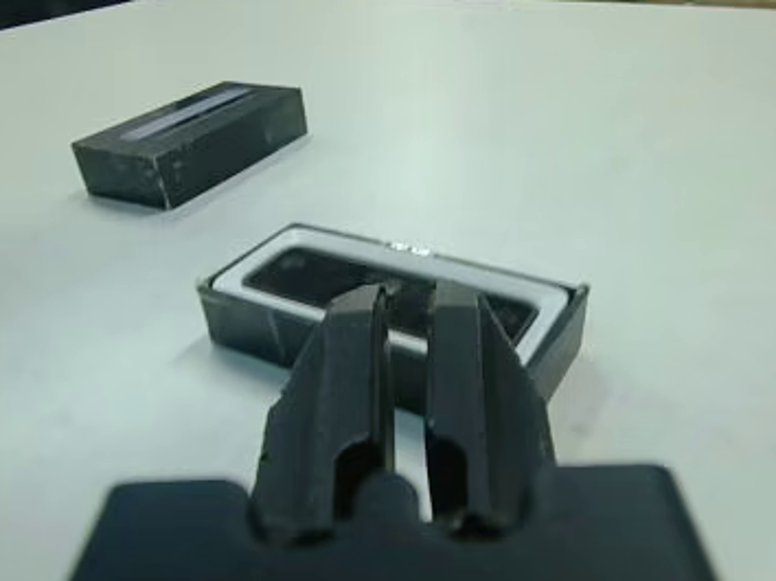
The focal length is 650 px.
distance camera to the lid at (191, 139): 30 centimetres.
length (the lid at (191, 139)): 12 centimetres.
